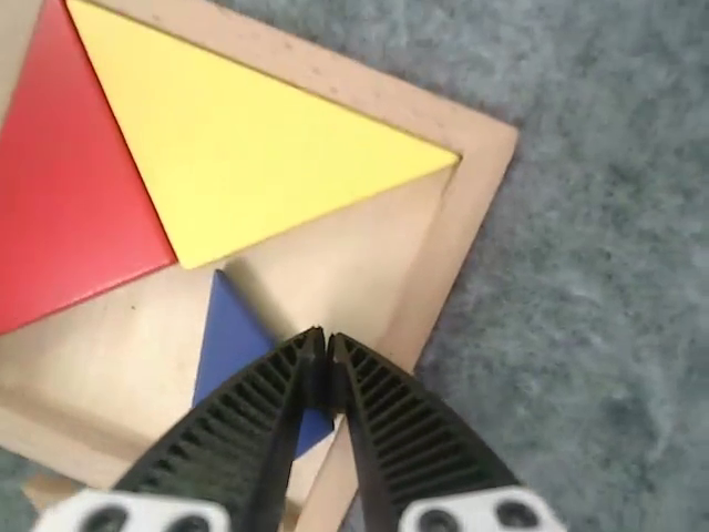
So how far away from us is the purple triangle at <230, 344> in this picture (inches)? about 4.8 in
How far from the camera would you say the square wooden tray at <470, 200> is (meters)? about 0.116 m
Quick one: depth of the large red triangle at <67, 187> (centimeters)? about 12.2 cm
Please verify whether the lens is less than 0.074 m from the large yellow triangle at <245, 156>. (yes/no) no
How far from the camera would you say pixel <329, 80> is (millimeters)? about 114 mm
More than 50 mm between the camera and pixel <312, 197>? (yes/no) yes
